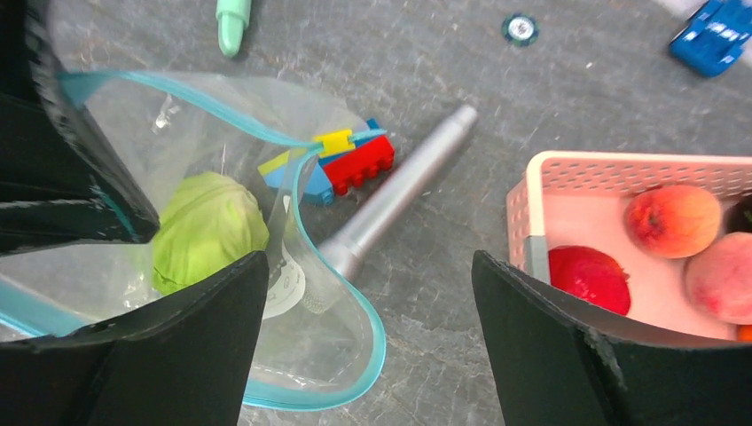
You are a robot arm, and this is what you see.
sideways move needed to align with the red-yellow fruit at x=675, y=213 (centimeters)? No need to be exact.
24 right
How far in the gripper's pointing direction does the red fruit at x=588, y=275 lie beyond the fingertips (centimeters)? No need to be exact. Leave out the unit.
6
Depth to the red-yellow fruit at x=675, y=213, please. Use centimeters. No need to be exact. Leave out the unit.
31
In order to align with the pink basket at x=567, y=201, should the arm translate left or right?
right
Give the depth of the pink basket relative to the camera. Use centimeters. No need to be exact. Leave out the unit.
37
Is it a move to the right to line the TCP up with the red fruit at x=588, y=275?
Yes
